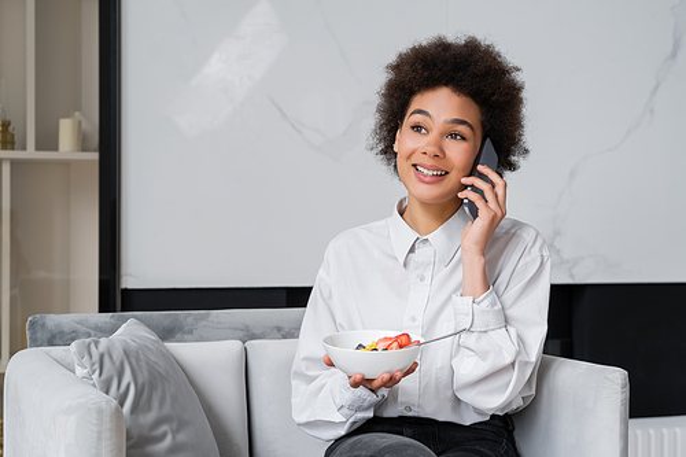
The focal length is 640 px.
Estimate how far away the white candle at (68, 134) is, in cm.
208.6
